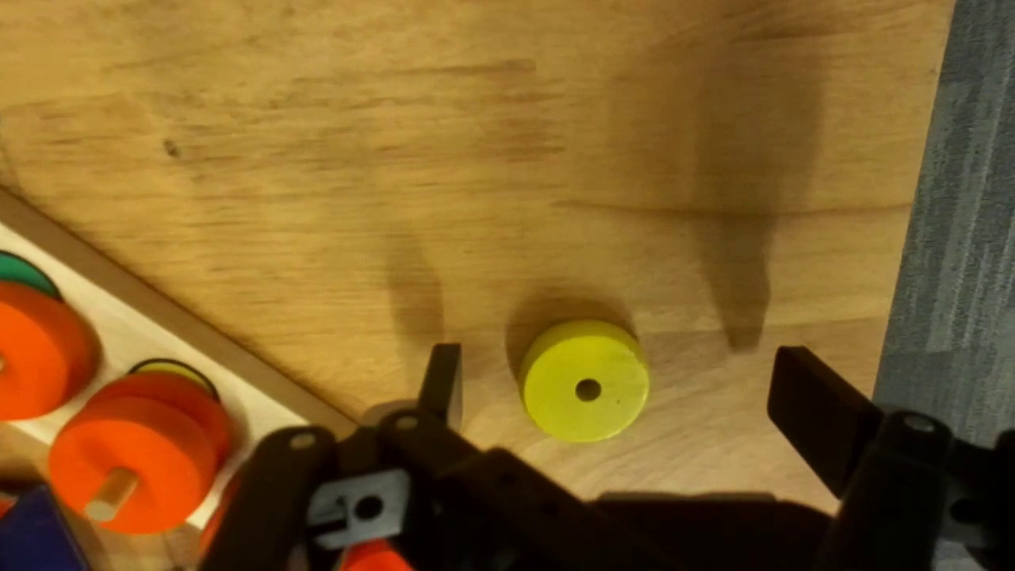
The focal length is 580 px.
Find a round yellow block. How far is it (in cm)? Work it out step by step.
Position in the image: (568, 400)
Edge pixels: (520, 381), (649, 381)
Apparent size = 649 - 520 = 129 px
Physical size ≈ 3.5 cm
Depth = focal length * physical size / apparent size = 580 * 3.5 / 129 = 15.7 cm
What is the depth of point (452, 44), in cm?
13.4
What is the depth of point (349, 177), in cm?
14.6
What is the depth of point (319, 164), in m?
0.145
